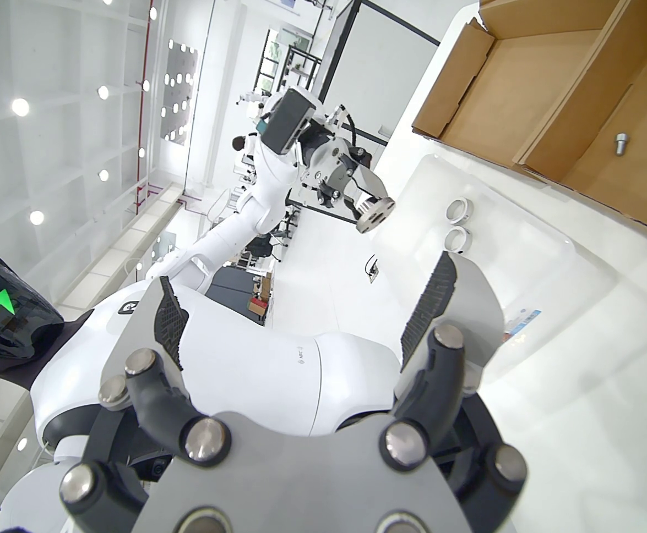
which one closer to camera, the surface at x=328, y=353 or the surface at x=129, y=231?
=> The surface at x=328, y=353
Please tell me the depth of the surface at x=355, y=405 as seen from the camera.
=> 45.9 cm
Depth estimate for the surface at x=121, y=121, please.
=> 520.8 cm
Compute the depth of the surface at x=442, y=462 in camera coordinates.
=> 7.3 cm
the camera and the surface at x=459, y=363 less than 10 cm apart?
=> Yes
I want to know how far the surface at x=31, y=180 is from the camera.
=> 372.5 cm
